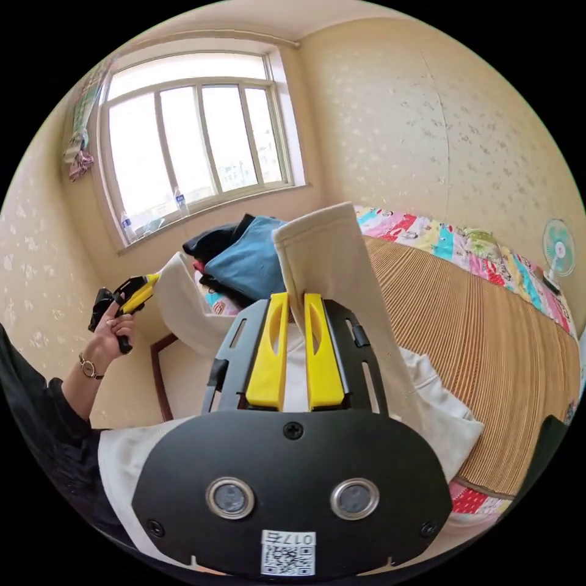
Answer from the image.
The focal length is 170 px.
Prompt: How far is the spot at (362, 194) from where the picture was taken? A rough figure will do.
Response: 5 ft

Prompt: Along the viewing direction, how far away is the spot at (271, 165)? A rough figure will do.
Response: 5 ft

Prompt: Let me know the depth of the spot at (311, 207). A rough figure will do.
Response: 6 ft

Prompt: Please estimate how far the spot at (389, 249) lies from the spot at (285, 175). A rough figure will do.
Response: 5 ft

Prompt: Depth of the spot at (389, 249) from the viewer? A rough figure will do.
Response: 3 ft

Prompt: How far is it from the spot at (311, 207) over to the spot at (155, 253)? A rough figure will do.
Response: 6 ft

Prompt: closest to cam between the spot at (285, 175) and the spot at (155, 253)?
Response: The spot at (155, 253)

